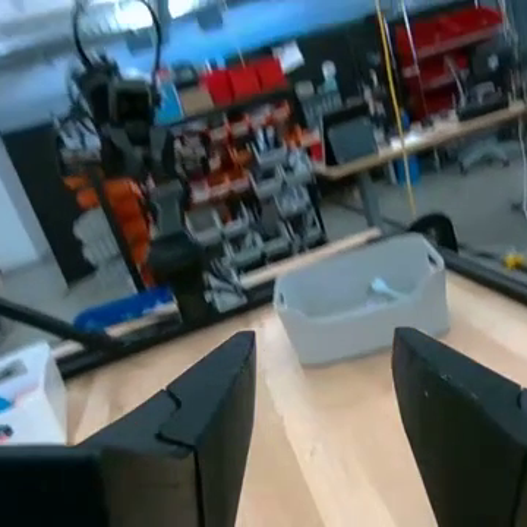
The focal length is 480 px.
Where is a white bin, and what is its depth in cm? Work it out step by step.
Pixel: (341, 319)
Endpoints: (282, 321), (444, 278)
Apparent span = sqrt((444 - 282)**2 + (321 - 278)**2) = 168 px
True span ~ 18.2 cm
Distance from the camera = focal length * true span / apparent span = 480 * 18.2 / 168 = 52.0 cm
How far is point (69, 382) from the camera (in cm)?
71.5
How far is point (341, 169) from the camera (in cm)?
229.5
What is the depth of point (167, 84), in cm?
219.9
